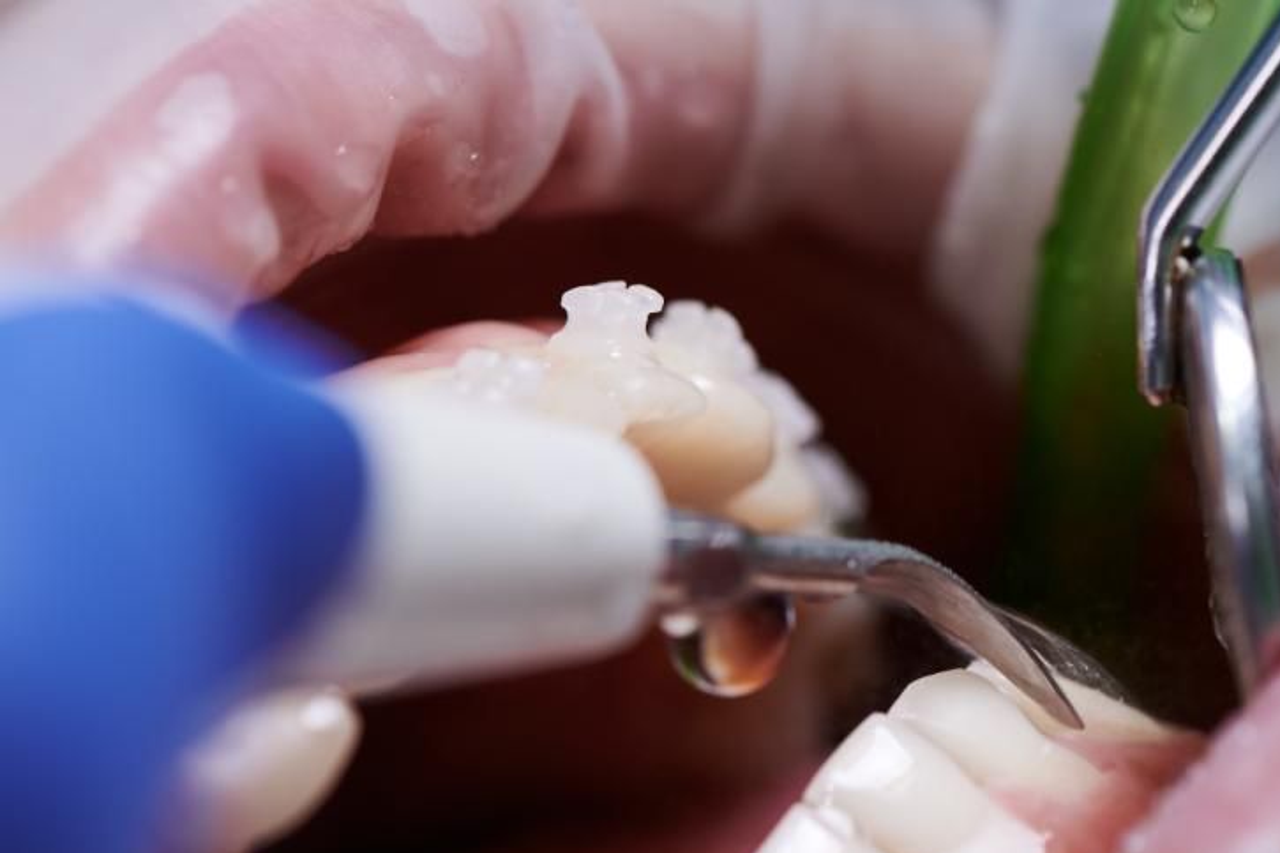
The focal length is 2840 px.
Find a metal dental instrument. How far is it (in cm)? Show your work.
Location: (871, 574)
Edge pixels: (670, 535), (1111, 680)
Size in pixels = sqrt((1111 - 670)^2 + (680 - 535)^2) = 464 px
True size: about 2.1 cm
Depth = focal length * true size / size in pixels = 2840 * 2.1 / 464 = 12.9 cm
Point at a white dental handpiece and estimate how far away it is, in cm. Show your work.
Location: (482, 546)
Edge pixels: (285, 656), (659, 490)
Size in pixels = sqrt((659 - 285)^2 + (656 - 490)^2) = 409 px
True size: about 1.4 cm
Depth = focal length * true size / size in pixels = 2840 * 1.4 / 409 = 9.7 cm
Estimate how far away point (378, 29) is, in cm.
14.5
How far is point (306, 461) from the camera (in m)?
0.10
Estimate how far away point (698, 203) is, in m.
0.17
